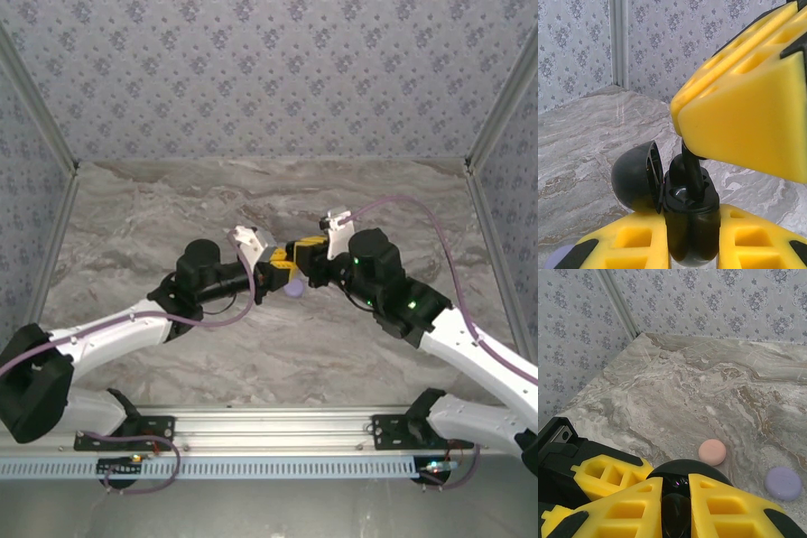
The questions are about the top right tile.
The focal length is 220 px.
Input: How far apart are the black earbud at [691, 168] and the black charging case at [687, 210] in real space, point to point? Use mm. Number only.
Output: 14
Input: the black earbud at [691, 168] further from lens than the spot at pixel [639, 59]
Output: No.
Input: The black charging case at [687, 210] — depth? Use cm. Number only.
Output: 7.0
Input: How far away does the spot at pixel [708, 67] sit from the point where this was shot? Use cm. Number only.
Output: 9.2
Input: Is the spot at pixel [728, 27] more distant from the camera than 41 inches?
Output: No.
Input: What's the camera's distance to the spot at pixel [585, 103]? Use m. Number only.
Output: 0.650
